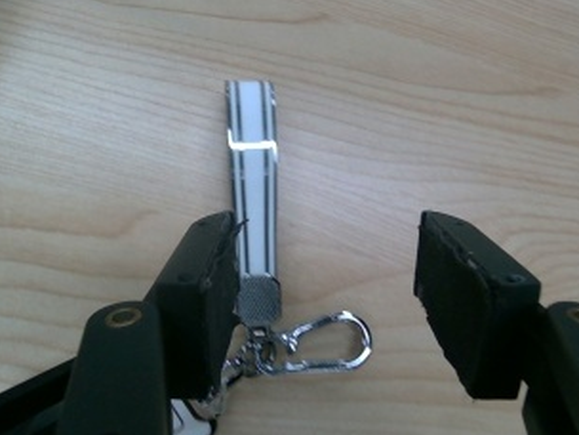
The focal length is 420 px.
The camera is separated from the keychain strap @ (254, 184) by 14.5 cm.
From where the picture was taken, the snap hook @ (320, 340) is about 16.4 cm away.
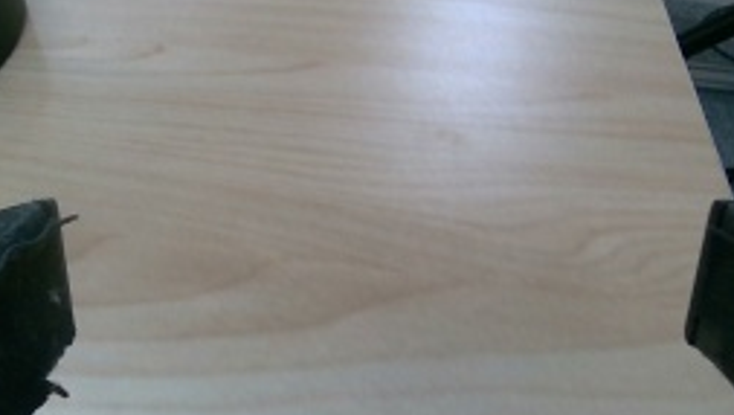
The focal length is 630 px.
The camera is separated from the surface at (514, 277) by 19.3 cm.
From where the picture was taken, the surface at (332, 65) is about 25.4 cm away.
